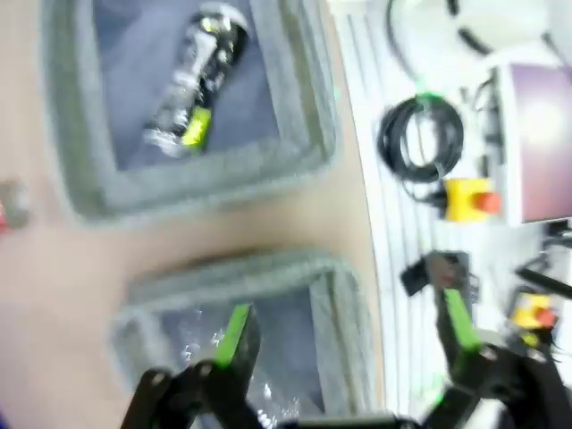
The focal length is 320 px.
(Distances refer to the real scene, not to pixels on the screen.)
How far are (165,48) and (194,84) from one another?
49 mm

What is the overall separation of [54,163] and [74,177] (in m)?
0.031

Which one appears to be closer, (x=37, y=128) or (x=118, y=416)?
(x=37, y=128)

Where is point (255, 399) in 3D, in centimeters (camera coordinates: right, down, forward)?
(-3.8, 22.1, 35.5)

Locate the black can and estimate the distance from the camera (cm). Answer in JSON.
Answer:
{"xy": [198, 75], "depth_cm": 28.5}

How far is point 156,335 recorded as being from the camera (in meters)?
0.312

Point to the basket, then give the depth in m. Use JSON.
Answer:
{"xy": [180, 183], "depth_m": 0.287}

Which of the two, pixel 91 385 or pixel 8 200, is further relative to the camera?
pixel 91 385

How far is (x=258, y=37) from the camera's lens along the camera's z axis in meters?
0.293

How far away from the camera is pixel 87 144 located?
0.848 ft

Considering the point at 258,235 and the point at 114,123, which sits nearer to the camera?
the point at 114,123

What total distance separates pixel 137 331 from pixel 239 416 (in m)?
0.273

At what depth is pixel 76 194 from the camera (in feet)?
0.840

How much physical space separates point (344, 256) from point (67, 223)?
30.2 cm

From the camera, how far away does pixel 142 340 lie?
0.307 metres

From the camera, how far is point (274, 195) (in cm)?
33.1

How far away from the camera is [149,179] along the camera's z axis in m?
0.281

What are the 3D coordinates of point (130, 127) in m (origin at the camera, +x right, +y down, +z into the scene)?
(-0.145, -0.086, 0.271)

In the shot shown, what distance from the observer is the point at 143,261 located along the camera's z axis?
30.1cm
